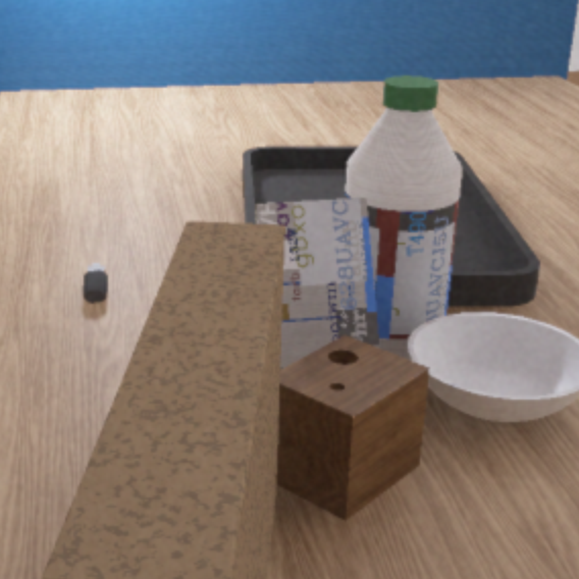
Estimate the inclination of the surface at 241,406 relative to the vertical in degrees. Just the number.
90
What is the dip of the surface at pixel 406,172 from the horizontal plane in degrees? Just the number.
58
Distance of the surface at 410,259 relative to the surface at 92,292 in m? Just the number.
0.214
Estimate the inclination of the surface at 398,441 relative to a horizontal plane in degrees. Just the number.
90
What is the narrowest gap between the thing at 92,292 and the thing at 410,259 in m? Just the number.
0.156
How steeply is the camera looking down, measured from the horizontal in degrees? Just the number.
24
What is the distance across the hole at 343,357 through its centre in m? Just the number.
0.015
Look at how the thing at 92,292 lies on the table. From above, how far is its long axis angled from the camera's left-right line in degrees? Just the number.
82
